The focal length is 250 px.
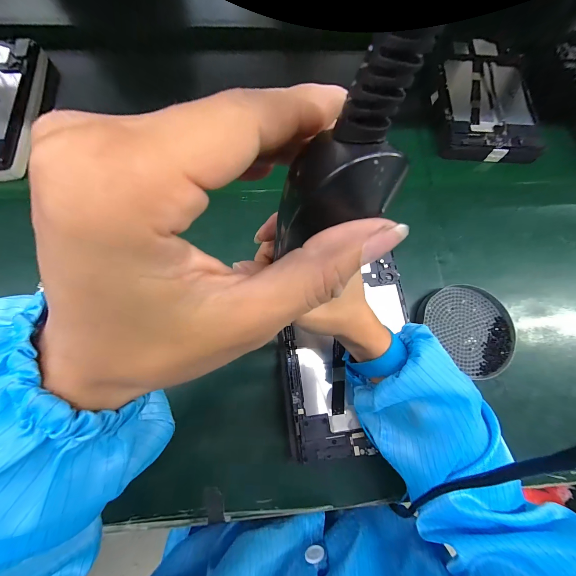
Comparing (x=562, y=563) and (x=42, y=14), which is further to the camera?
(x=42, y=14)

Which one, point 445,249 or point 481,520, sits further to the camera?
point 445,249

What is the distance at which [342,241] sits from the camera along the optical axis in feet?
0.242

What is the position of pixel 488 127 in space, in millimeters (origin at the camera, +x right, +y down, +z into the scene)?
(301, -241, 380)

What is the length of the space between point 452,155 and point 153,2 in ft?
2.685

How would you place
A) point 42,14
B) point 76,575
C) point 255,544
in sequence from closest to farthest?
point 76,575 → point 255,544 → point 42,14

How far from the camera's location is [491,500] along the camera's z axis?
0.203 metres

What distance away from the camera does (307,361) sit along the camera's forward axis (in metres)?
0.374

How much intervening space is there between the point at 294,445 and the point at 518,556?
0.591 feet

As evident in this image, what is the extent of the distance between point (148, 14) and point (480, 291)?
98.2 centimetres

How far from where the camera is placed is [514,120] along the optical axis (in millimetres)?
392

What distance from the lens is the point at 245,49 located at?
0.735 metres

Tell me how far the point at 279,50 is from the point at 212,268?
0.964 m

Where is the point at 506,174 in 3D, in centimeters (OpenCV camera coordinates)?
(33.7, -17.5, 39.1)

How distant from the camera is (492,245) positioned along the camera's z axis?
36.3 cm

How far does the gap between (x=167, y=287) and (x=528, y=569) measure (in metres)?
0.297

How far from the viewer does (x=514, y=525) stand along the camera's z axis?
18.8 cm

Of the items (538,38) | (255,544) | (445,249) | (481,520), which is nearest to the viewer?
(481,520)

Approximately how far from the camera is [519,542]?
0.604ft

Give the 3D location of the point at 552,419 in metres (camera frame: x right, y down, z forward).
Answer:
(0.310, 0.154, 0.296)

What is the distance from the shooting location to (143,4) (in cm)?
63.2

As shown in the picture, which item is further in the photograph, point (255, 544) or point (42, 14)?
point (42, 14)

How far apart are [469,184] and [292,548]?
51.7cm
